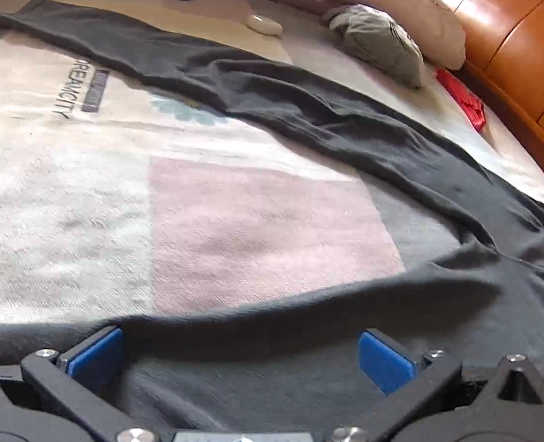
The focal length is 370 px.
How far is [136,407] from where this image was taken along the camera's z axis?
0.401 ft

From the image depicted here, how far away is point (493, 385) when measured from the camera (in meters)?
0.07

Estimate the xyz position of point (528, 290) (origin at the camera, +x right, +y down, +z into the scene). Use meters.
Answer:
(0.266, 0.065, 0.302)

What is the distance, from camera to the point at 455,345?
0.21 m

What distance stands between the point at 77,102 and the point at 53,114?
1.05 inches

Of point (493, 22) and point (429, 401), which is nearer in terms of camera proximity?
point (429, 401)

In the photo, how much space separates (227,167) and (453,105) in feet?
2.07

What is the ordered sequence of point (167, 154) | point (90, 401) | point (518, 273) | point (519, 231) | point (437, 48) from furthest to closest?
point (437, 48)
point (519, 231)
point (518, 273)
point (167, 154)
point (90, 401)

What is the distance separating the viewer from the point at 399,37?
0.56 meters

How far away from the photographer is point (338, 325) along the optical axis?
0.599ft

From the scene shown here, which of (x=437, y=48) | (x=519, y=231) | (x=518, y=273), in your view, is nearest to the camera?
(x=518, y=273)

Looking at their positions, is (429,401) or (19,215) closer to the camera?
(429,401)

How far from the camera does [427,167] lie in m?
0.37

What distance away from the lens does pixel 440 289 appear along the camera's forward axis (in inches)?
9.05

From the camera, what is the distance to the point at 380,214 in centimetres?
27.9

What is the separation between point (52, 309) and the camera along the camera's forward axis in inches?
5.36

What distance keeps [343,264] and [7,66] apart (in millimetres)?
326

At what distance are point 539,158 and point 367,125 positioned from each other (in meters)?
0.72

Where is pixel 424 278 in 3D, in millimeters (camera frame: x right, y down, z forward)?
(100, 36, 222)

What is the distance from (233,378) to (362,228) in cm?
15.2

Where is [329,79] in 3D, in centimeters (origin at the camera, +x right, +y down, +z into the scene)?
(7.2, -17.4, 42.1)

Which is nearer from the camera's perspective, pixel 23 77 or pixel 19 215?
pixel 19 215

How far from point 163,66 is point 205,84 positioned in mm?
49
